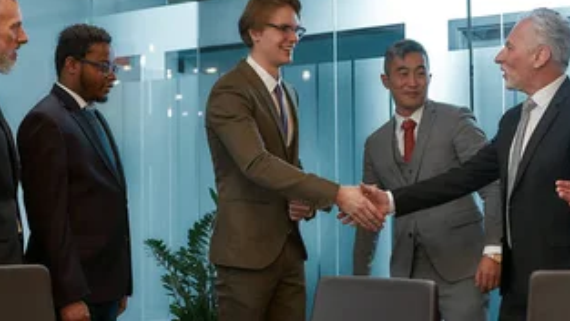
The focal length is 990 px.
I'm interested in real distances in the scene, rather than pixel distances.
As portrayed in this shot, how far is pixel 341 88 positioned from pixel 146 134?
49.7 inches

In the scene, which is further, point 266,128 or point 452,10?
point 452,10

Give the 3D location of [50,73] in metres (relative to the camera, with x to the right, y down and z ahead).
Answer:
(-1.29, -0.47, 5.43)

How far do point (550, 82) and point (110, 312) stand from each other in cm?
202

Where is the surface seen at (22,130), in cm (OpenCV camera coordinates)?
(-105, -12, 397)

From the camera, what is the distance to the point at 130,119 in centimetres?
605

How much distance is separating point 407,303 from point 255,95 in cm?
138

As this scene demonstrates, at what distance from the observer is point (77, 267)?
3.76m

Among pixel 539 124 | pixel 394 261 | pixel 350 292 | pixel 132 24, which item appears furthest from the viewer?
pixel 132 24

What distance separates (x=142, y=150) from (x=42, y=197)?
2.30 metres

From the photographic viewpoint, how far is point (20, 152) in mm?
3969

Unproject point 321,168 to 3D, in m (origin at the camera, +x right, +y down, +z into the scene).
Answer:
(0.22, 0.05, 5.94)

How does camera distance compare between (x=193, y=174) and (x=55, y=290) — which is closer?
(x=55, y=290)

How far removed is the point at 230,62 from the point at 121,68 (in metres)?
0.74

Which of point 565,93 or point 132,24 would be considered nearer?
point 565,93

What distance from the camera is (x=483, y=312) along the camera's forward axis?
176 inches

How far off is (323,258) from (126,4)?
1.94m

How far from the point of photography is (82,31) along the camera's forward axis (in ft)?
13.9

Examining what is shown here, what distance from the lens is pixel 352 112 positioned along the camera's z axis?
5793mm

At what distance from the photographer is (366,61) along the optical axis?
18.9 ft

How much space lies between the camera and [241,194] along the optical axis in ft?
13.1

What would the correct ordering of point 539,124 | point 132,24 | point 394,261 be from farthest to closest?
point 132,24, point 394,261, point 539,124

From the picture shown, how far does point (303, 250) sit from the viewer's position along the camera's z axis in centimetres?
407
